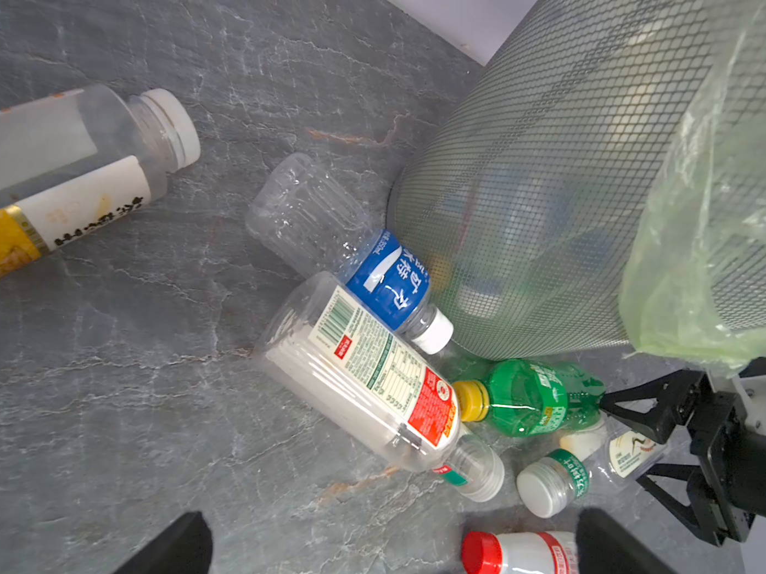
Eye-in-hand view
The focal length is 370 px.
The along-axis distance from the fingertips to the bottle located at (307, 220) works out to 0.170 meters.
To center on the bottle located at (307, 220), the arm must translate left.
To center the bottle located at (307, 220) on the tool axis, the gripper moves 0.047 meters to the left and 0.038 meters up.
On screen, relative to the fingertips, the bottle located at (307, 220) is higher.
